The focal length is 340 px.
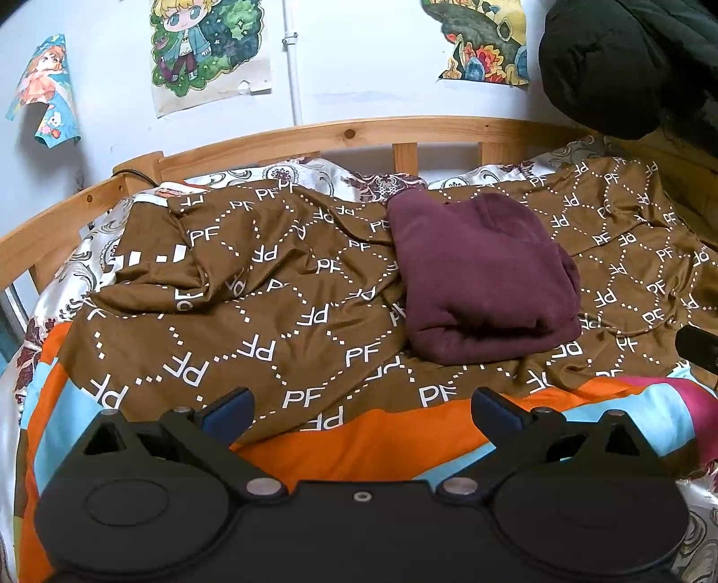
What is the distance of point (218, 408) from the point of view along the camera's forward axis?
10.8 centimetres

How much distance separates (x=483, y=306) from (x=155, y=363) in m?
0.266

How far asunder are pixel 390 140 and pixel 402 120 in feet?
0.155

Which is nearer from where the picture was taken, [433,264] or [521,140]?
[433,264]

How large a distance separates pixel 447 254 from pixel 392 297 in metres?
0.085

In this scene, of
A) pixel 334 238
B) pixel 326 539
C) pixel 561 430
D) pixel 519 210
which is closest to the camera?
pixel 326 539

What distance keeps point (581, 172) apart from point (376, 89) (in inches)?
17.05

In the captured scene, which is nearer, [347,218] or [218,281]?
[218,281]

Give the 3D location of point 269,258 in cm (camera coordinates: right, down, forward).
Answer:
(-10.9, -5.9, 36.9)

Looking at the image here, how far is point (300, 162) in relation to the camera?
0.564 m

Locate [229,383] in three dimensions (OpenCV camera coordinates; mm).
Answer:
(-108, 58, 248)

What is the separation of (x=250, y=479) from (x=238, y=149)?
63.0 cm

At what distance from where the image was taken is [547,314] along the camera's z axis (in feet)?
0.853

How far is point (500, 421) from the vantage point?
109mm

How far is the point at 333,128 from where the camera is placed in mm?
557

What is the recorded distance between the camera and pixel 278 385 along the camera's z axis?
268mm

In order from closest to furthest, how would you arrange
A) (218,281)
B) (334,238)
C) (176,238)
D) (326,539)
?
(326,539)
(218,281)
(176,238)
(334,238)

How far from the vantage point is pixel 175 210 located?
35.1 centimetres

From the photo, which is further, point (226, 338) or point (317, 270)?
point (317, 270)

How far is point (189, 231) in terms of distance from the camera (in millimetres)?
316

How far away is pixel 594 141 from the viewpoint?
1.676 feet

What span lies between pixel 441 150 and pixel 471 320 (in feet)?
1.622

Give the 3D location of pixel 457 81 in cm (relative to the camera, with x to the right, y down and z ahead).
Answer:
(20.3, -49.7, 58.5)
